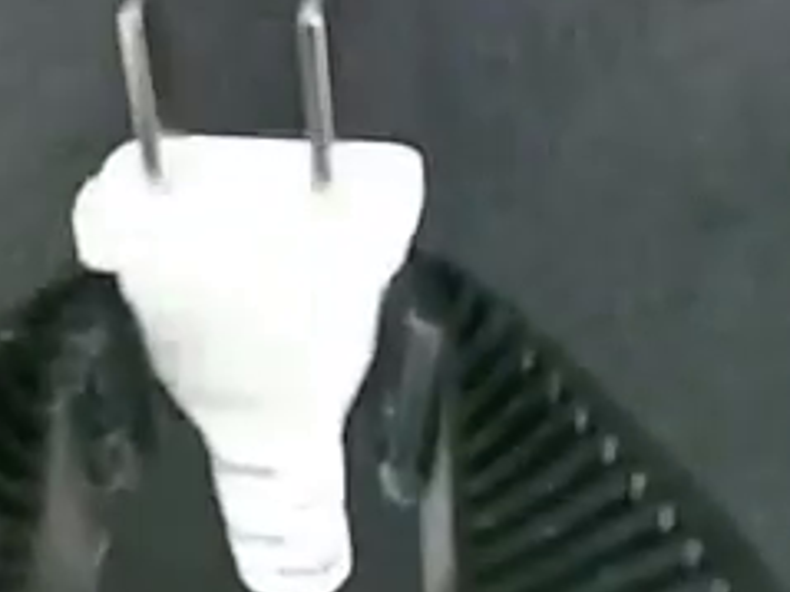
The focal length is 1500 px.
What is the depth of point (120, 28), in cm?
13.5
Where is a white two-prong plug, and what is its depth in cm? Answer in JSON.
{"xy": [256, 253], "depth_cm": 12.4}
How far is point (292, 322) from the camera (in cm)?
12.4
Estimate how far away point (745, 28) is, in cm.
13.3
